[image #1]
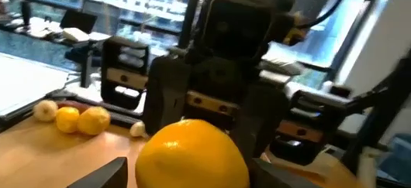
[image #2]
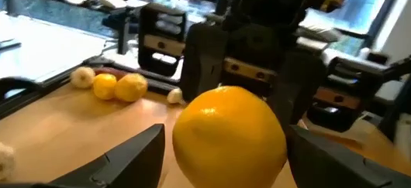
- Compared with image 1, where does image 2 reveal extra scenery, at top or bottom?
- Bottom
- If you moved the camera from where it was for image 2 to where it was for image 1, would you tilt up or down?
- Up
